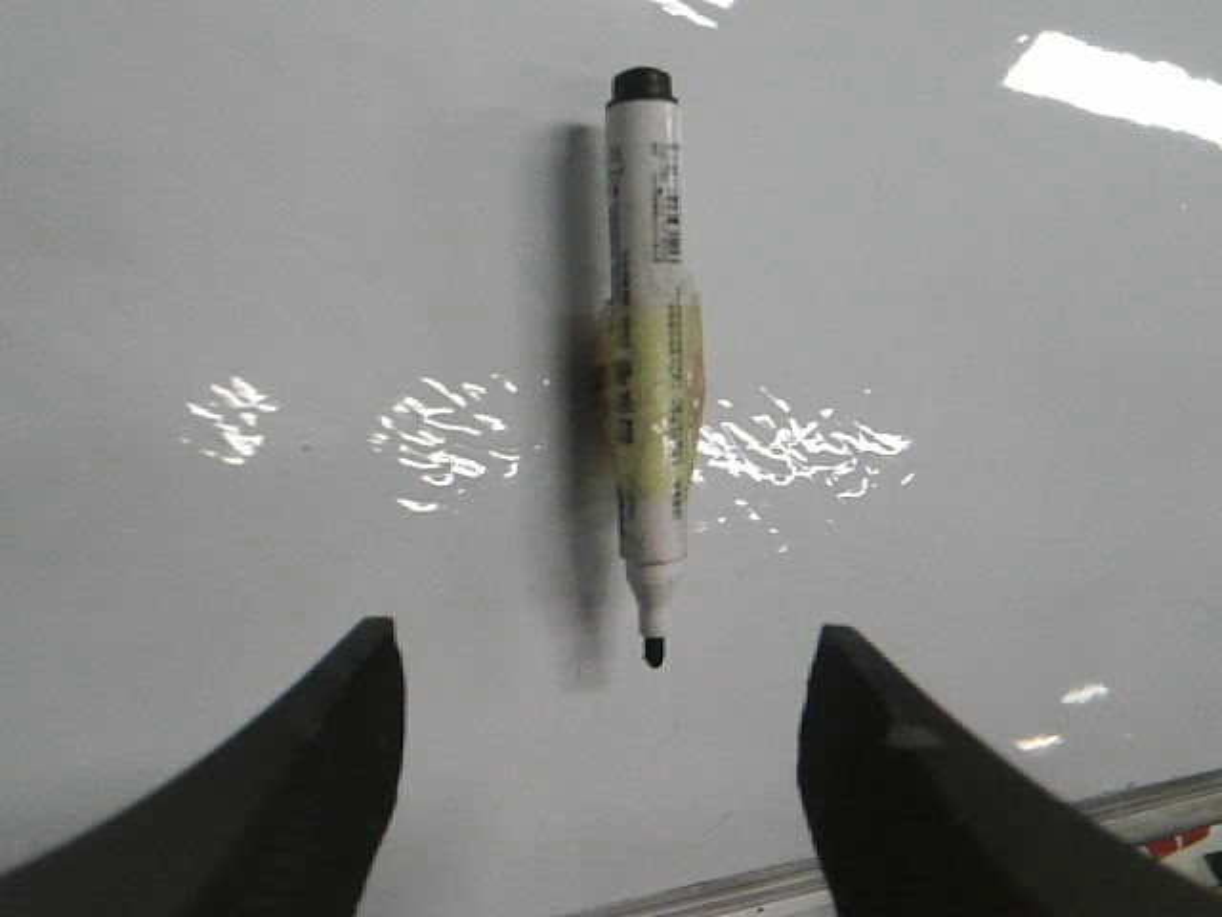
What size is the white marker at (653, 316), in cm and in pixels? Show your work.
True size ≈ 13.1 cm
Edge pixels: (653, 69), (653, 665)
Size in the image = 665 − 69 = 596 px
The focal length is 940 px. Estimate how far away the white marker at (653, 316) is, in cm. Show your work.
Depth = focal length × true size ÷ size in the image = 940 × 13.1 ÷ 596 = 20.7 cm
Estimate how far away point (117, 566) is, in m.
0.18
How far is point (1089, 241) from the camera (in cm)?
29.0
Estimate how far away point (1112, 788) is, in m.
0.32
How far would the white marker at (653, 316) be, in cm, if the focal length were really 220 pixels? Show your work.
Depth = focal length × true size ÷ size in the image = 220 × 13.1 ÷ 596 = 4.8 cm
